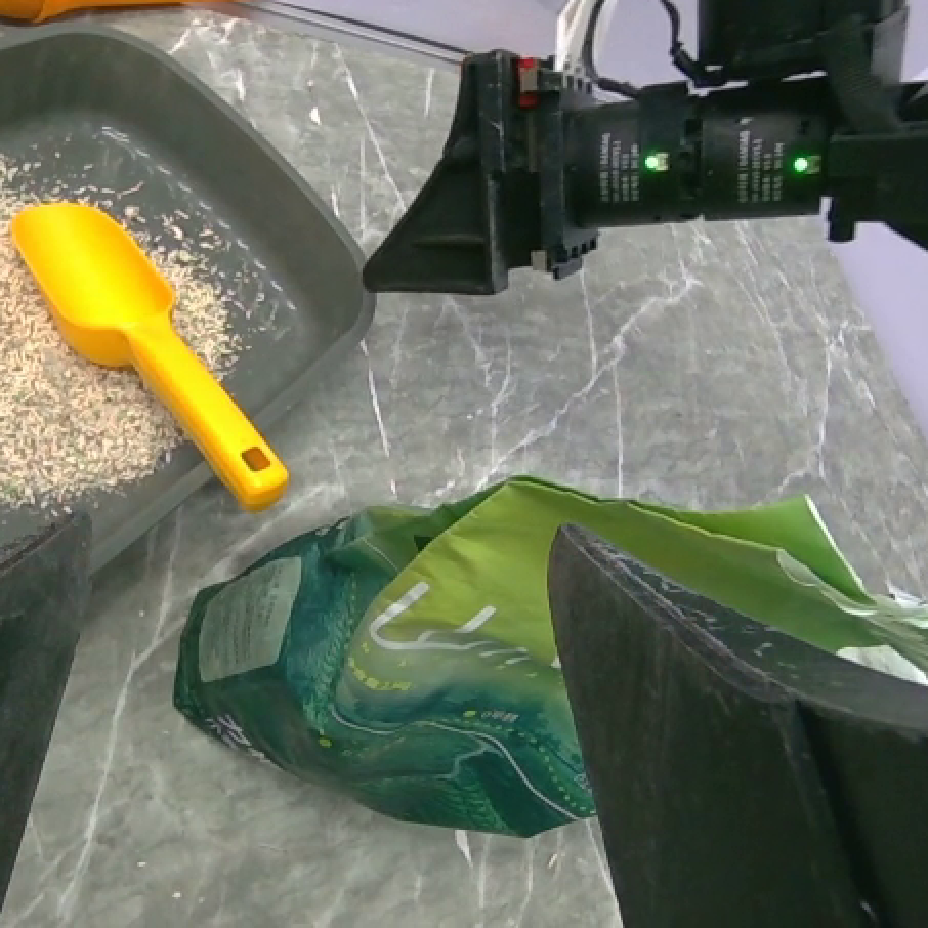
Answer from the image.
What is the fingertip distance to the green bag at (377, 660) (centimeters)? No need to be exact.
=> 12 centimetres
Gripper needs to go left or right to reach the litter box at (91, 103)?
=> left
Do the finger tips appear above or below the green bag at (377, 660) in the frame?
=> above
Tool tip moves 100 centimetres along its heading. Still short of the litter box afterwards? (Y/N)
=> N
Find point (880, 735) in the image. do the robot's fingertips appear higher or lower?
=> higher
